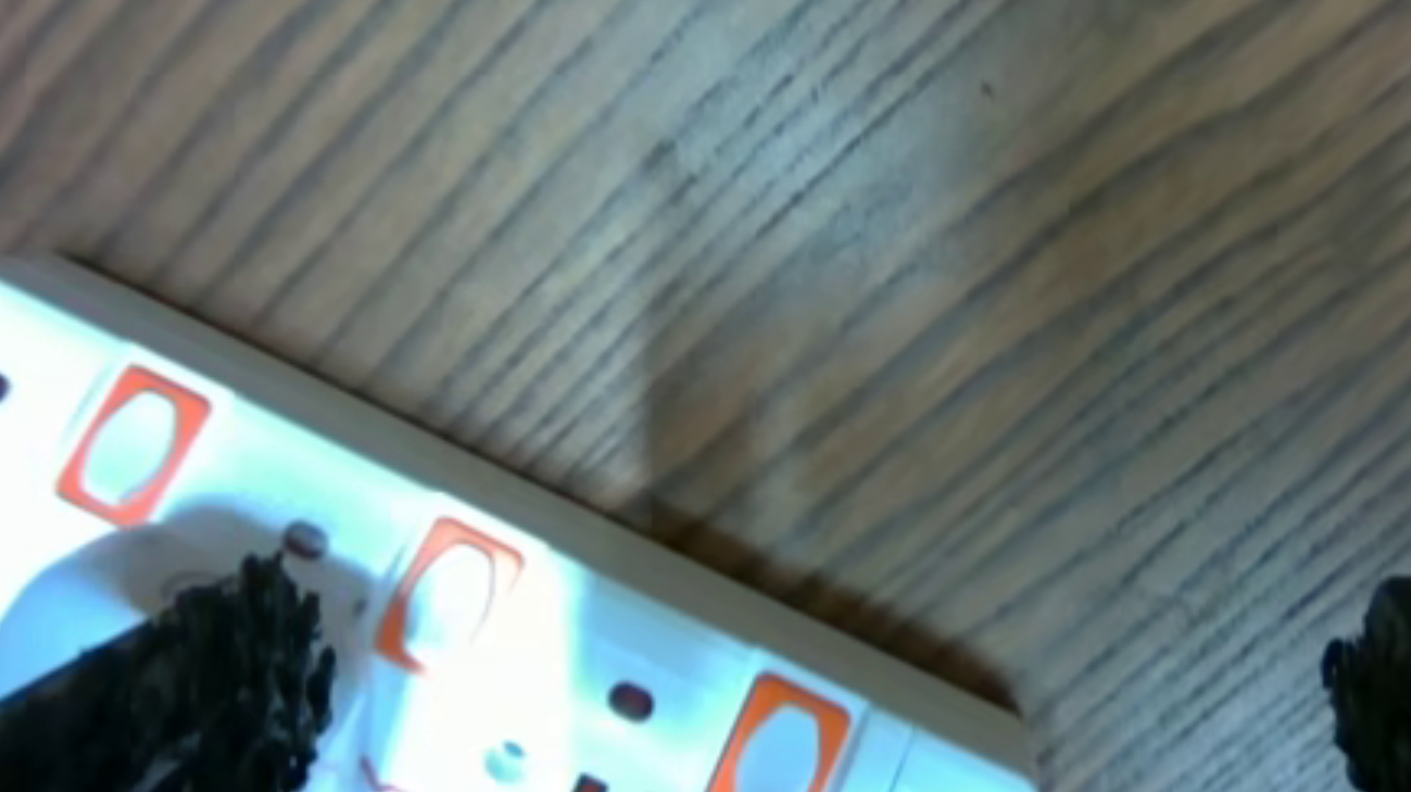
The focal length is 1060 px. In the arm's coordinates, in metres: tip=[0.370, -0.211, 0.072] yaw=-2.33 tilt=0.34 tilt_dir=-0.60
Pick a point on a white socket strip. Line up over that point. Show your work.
White socket strip: at (66, 438)
Spot straight below the gripper: (880, 411)
Error right in the picture ≈ -0.121 m
Error up in the picture ≈ 0.000 m
Picture right, in the arm's axes = (cos(yaw), sin(yaw)) = (cos(-2.33), sin(-2.33)) = (-0.688, -0.725)
Picture up, in the arm's axes = (-sin(yaw), cos(yaw)) = (0.725, -0.688)
Move = error right * picture right + error up * picture up = -0.121 * (-0.688, -0.725) + 0.000 * (0.725, -0.688) = (0.083, 0.088) m
Target = tip + move = (0.370, -0.211) + (0.083, 0.088) = (0.453, -0.123) m
Distance to move = sqrt(0.083^2 + 0.088^2) = 0.121 m
Lined up before moving (within 0.02 m)? 0.121 >= 0.02, so no
